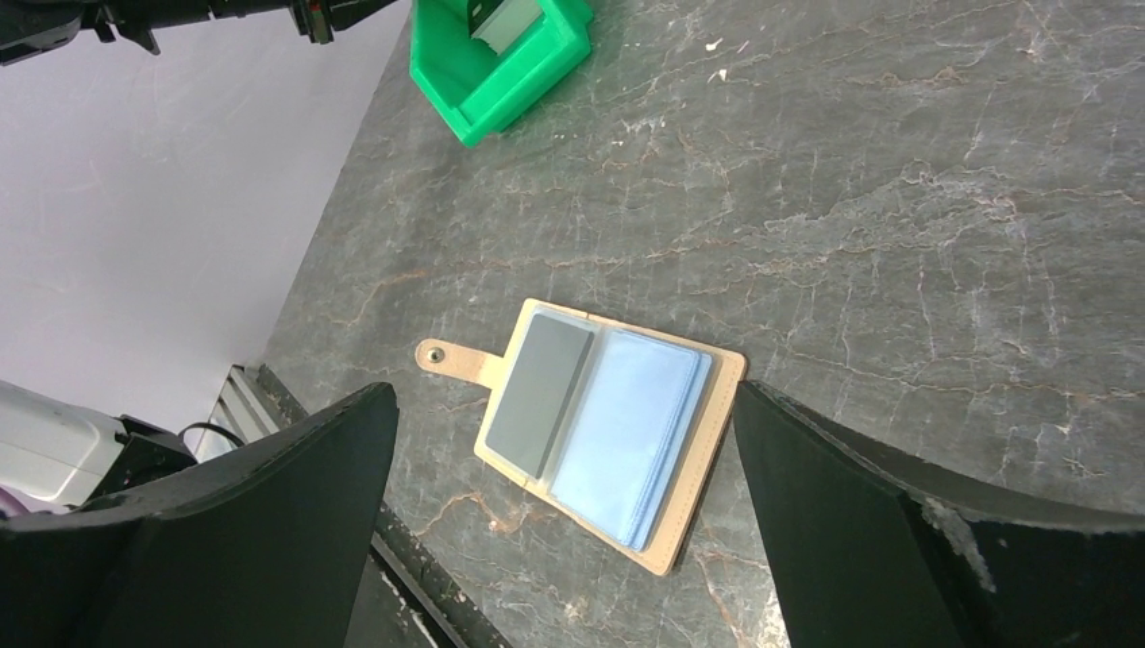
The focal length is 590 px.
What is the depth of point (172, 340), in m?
0.696
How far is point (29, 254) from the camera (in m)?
0.593
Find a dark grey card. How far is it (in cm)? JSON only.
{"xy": [554, 347], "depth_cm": 33.7}
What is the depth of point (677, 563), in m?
0.255
